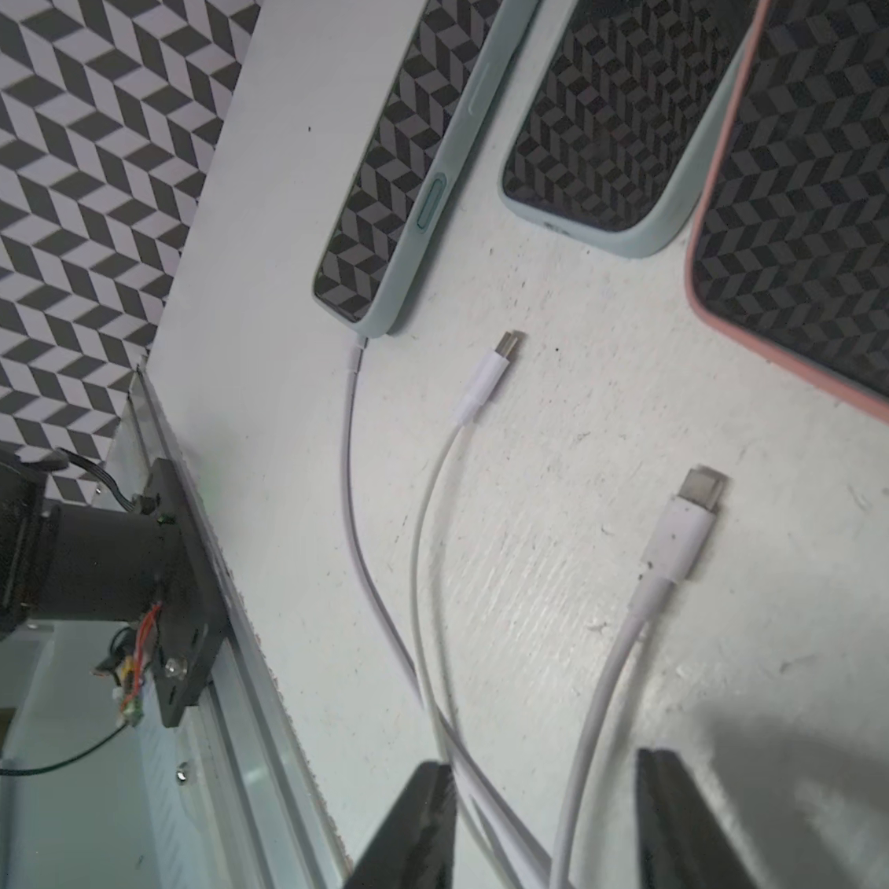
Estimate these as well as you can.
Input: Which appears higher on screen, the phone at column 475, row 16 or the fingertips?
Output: the phone at column 475, row 16
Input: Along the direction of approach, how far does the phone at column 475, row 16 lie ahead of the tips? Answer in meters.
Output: 0.177m
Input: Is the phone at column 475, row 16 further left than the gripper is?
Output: yes
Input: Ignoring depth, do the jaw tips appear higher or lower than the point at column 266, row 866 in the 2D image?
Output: higher
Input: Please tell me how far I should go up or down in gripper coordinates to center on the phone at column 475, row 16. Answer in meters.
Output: up 0.139m
